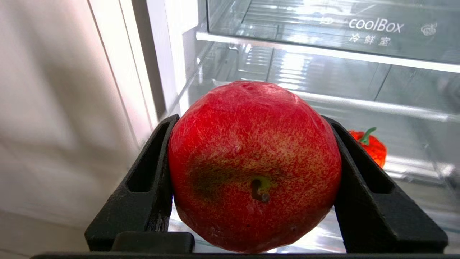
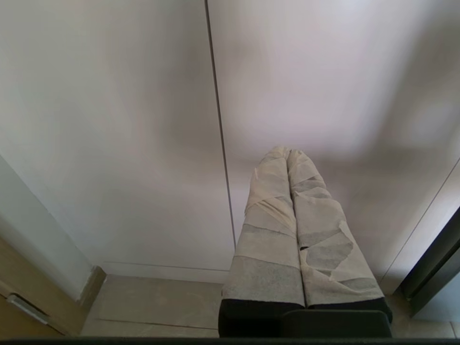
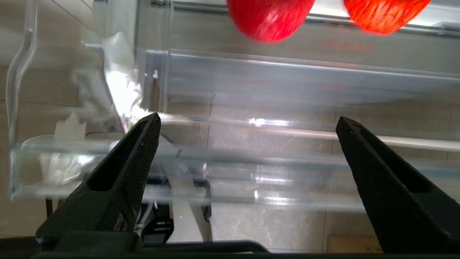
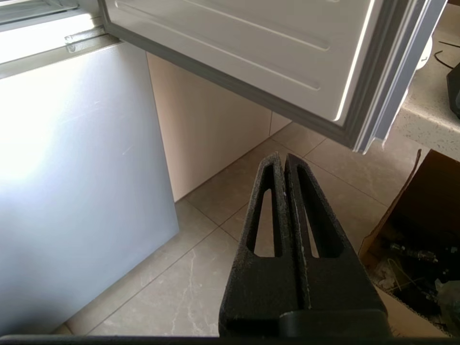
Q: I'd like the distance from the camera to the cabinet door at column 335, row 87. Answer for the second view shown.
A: 49.7 cm
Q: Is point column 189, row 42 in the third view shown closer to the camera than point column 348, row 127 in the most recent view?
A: yes
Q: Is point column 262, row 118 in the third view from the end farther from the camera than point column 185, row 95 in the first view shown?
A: yes
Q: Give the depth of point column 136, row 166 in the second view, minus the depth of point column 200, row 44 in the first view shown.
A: 31.1 cm
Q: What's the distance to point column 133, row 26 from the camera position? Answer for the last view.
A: 61.3 cm
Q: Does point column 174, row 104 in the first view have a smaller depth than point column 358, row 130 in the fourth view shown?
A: no
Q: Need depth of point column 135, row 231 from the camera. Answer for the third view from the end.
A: 90.1 cm
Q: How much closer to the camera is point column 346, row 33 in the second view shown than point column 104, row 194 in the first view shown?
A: 36.2 cm
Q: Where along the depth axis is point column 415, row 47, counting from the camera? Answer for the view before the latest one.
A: 32.1 cm
